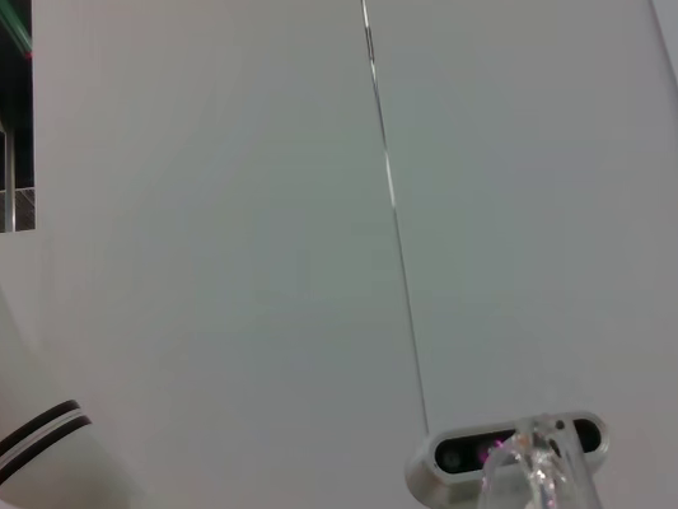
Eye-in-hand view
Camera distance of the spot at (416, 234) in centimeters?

About 80.9 cm.

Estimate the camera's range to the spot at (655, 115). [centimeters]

About 85.5 cm.

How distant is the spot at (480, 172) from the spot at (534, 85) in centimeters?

About 12.7 cm.

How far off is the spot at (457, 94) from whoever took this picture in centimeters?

About 86.7 cm.

